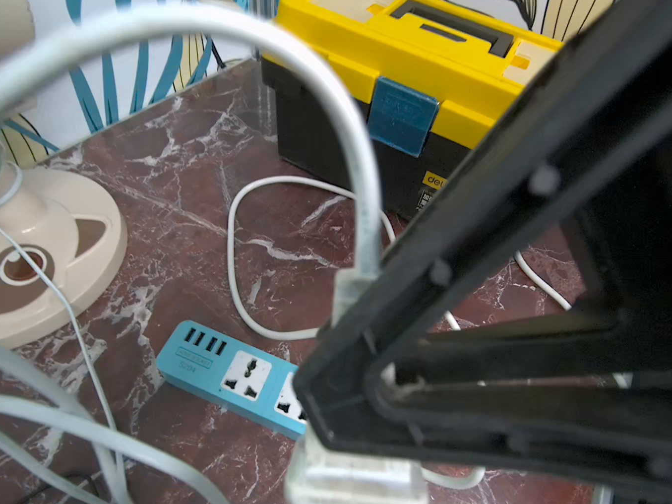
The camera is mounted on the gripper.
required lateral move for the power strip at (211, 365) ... Left
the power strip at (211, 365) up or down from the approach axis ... Down
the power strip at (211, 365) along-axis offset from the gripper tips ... 7in
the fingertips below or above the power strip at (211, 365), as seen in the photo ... Below
